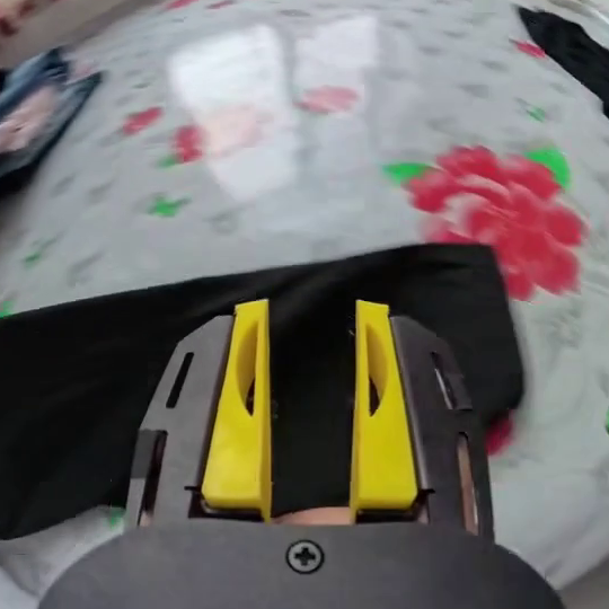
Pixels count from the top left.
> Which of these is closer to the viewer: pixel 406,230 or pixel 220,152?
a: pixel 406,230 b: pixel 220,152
a
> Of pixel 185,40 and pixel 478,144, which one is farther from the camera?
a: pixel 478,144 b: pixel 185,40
b
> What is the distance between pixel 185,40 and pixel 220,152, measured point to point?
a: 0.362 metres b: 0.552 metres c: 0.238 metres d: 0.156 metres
b
